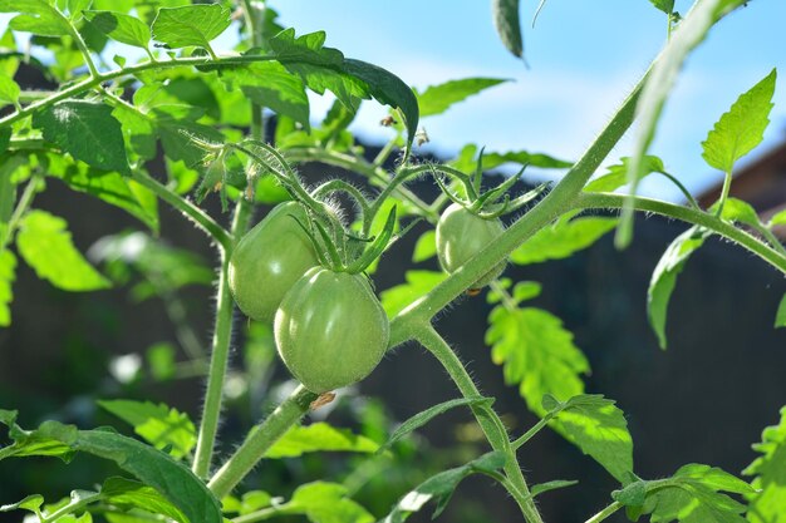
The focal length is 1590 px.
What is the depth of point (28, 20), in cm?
59.6
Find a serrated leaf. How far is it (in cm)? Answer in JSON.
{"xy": [669, 277], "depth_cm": 68.4}
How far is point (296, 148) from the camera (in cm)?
70.2
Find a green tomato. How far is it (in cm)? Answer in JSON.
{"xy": [330, 330], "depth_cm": 55.9}
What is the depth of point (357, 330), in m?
0.560
